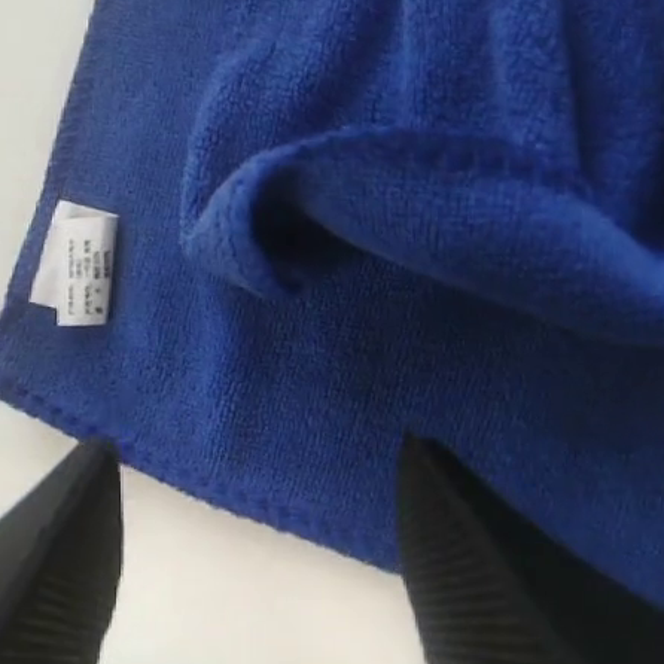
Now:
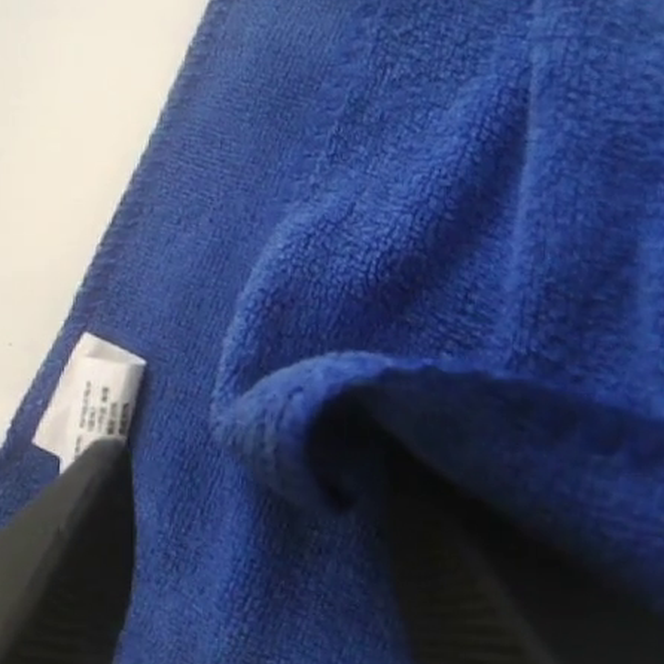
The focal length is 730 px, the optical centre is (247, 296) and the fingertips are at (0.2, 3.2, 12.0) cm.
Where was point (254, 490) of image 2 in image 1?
[226, 301]
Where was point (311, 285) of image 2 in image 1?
[248, 117]
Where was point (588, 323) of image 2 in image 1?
[462, 97]
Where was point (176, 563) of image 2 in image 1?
[168, 372]
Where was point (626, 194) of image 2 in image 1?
out of view
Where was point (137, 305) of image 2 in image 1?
[102, 169]
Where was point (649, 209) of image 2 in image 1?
out of view
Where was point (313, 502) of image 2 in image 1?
[267, 275]
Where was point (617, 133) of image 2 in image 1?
out of view
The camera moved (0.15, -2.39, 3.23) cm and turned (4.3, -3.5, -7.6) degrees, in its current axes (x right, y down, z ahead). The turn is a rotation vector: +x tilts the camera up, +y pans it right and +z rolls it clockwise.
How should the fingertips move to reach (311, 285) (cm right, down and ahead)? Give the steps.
Match in image 1: (248, 117)
Lens distortion: small
With the camera's turn undone = (248, 117) rotated by (-4.3, 3.5, 7.6) degrees = (312, 178)
Disparity in y = 178 − 285 = -107 px
Pixels from centre = 178 − 296 = -118 px
Depth = (focal length × move down − pixels from centre × move ahead) ÷ disparity = (730 × (-2.39) − (-118) × 3.23) ÷ (-107) = (-1744.7 − (-381.14)) ÷ (-107) = -1363.56 ÷ (-107) = 12.7 cm
Right of the camera = (x − centre x) × depth ÷ focal length = (311 − 247) × 12.7 ÷ 730 = 1.1 cm
Down from the camera = (y − centre y) × depth ÷ focal length = (285 − 296) × 12.7 ÷ 730 = -0.2 cm
Offset = (right, down, depth) − fingertips = (1.1, -0.2, 12.7) − (0.2, 3.2, 12.0) = (0.9, -3.4, 0.7) cm
Is that point where the fingertips would close? no
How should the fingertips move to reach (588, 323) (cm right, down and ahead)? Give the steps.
Match in image 1: (462, 97)
Lens distortion: small
With the camera's turn undone = (462, 97) rotated by (-4.3, 3.5, 7.6) degrees = (529, 184)
Disparity in y = 184 − 323 = -139 px
Pixels from centre = 184 − 296 = -112 px
Depth = (focal length × move down − pixels from centre × move ahead) ÷ disparity = (730 × (-2.39) − (-112) × 3.23) ÷ (-139) = (-1744.7 − (-361.76)) ÷ (-139) = -1382.94 ÷ (-139) = 9.9 cm
Right of the camera = (x − centre x) × depth ÷ focal length = (588 − 247) × 9.9 ÷ 730 = 4.6 cm
Down from the camera = (y − centre y) × depth ÷ focal length = (323 − 296) × 9.9 ÷ 730 = 0.4 cm
Offset = (right, down, depth) − fingertips = (4.6, 0.4, 9.9) − (0.2, 3.2, 12.0) = (4.4, -2.8, -2.1) cm
Is that point where the fingertips would close? no
